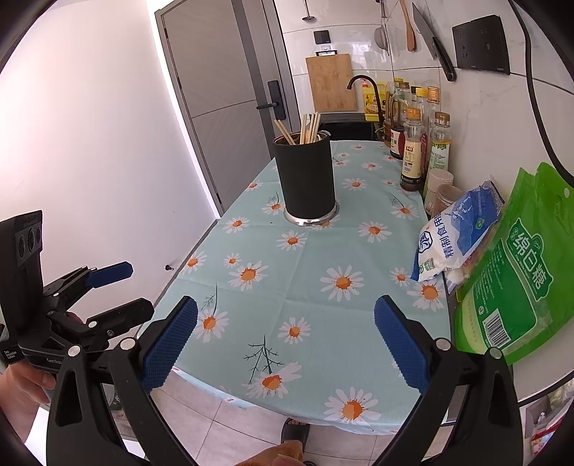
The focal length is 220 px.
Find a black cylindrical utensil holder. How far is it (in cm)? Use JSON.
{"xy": [304, 165], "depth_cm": 36.5}
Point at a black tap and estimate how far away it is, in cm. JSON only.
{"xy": [349, 86], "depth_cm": 85.9}
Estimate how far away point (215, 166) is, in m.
1.710
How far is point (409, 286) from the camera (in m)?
0.283
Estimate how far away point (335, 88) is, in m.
1.030
